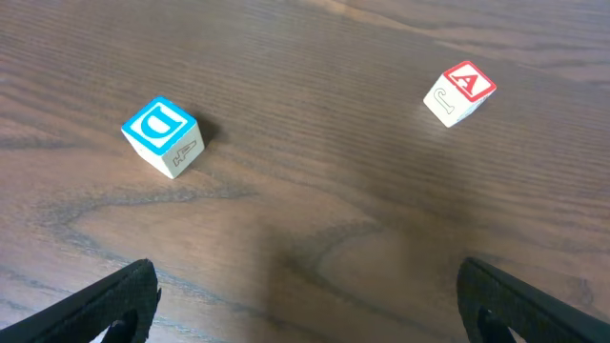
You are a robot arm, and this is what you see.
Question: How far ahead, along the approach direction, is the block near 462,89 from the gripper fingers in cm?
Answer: ~14.1cm

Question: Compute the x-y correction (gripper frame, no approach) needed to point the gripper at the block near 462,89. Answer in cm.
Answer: 10.7cm right and 3.5cm up

